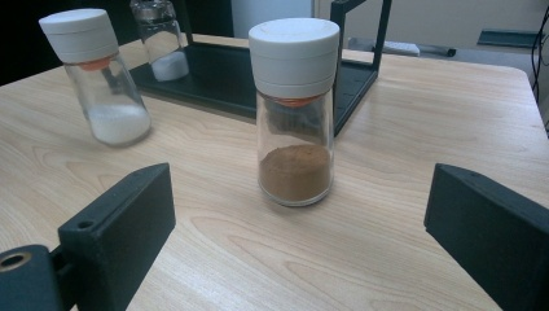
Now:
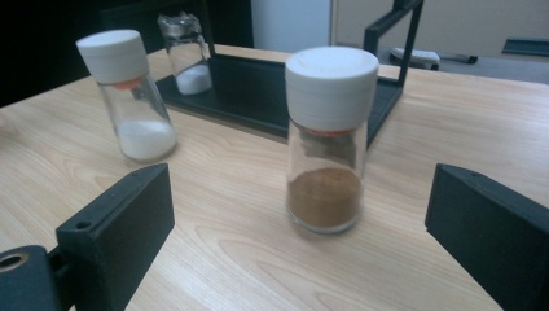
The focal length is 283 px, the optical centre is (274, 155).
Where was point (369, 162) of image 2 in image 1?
[342, 140]
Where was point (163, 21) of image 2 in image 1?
[135, 4]
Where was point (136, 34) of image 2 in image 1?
[103, 12]
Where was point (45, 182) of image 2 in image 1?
[12, 168]
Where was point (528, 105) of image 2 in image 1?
[495, 86]
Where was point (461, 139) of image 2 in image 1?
[431, 118]
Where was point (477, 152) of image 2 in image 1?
[445, 129]
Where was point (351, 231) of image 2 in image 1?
[322, 204]
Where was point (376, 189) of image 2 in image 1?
[347, 165]
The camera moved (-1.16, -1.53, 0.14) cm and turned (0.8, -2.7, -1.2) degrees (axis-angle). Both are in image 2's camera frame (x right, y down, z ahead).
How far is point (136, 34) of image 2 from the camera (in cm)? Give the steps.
Same point in image 1: (103, 12)
Lens distortion: small
Corrected for the turn = (103, 12) rotated by (-0.8, 2.7, 1.2) degrees = (125, 17)
Disparity in y = 17 - 34 = -17 px
Pixels from centre = 17 - 155 = -138 px
Depth = (focal length * move down - pixels from centre * move ahead) / disparity = (283 * (-1.53) - (-138) * 0.14) / (-17) = (-432.99 - (-19.32)) / (-17) = -413.67 / (-17) = 24.3 cm
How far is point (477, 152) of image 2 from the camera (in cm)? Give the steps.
Same point in image 1: (445, 129)
Lens distortion: small
Corrected for the turn = (445, 129) rotated by (-0.8, 2.7, 1.2) degrees = (464, 136)
Disparity in y = 136 - 152 = -16 px
Pixels from centre = 136 - 155 = -19 px
Depth = (focal length * move down - pixels from centre * move ahead) / disparity = (283 * (-1.53) - (-19) * 0.14) / (-16) = (-432.99 - (-2.66)) / (-16) = -430.33 / (-16) = 26.9 cm
